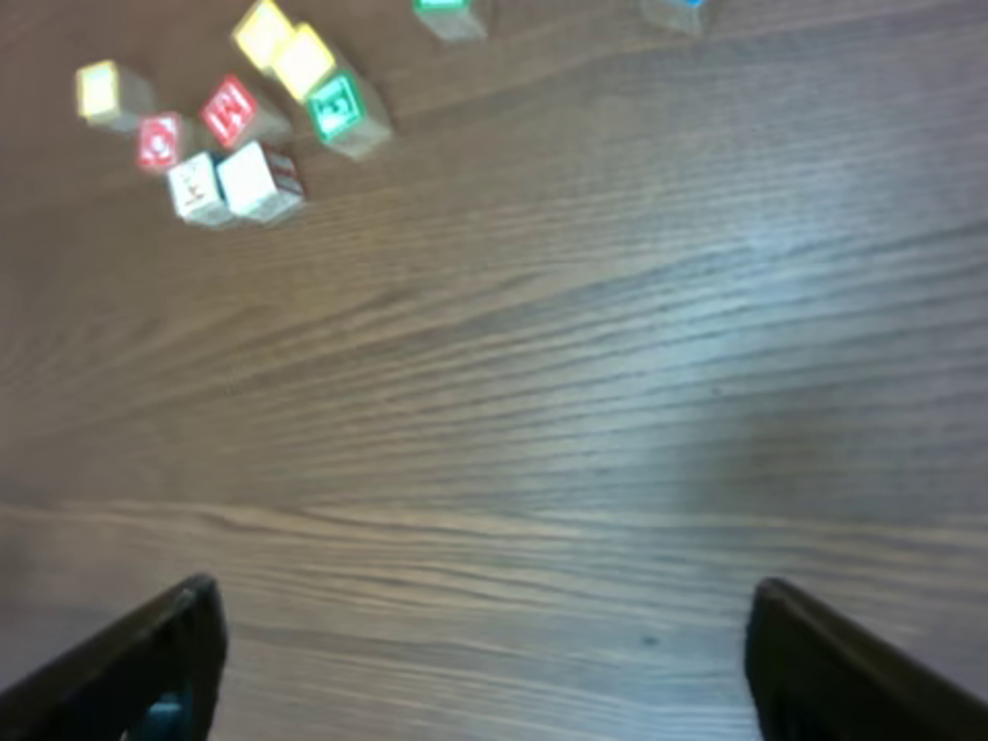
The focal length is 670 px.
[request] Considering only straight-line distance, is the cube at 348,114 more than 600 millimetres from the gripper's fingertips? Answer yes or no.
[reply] No
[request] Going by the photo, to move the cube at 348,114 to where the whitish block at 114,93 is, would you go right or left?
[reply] left
